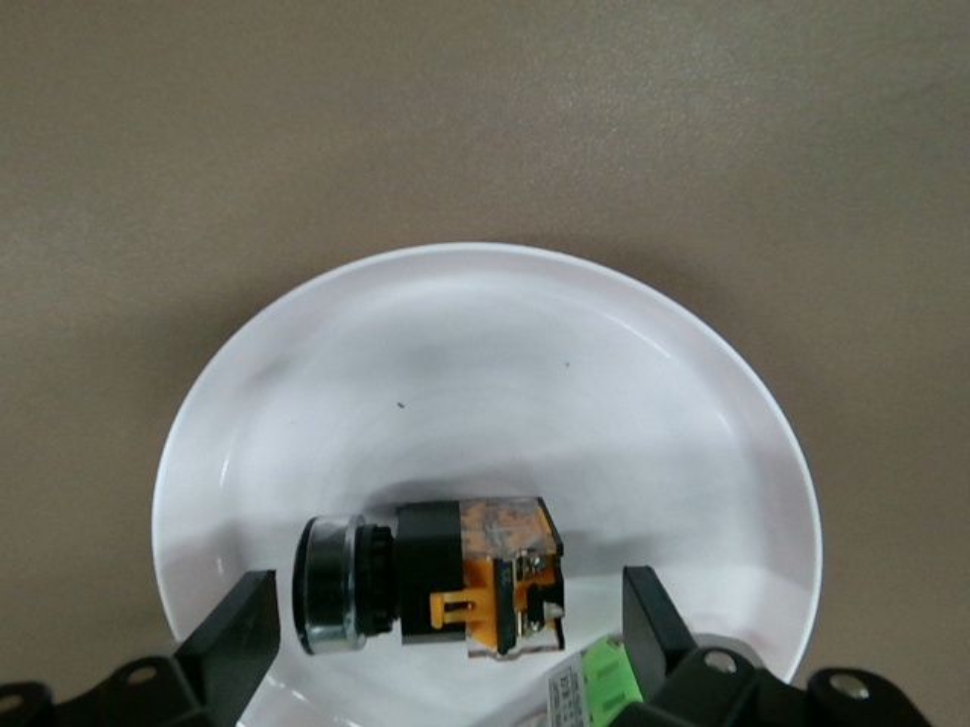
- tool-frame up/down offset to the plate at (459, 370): up 58mm
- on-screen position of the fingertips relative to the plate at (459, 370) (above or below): below
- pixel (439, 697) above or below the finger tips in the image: below
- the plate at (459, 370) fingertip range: 59mm
